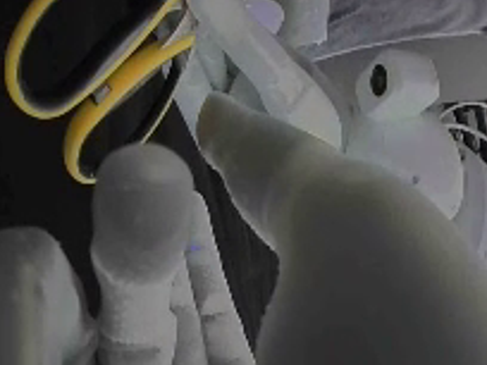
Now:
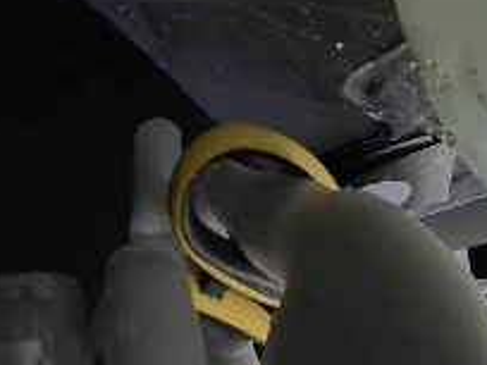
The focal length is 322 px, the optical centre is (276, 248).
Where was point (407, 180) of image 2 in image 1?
out of view
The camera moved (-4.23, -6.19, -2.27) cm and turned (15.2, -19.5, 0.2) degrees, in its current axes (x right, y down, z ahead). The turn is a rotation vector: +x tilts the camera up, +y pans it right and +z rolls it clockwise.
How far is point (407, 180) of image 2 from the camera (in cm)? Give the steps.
In image 1: out of view, so can't triangulate
Depth ≈ 34.0 cm
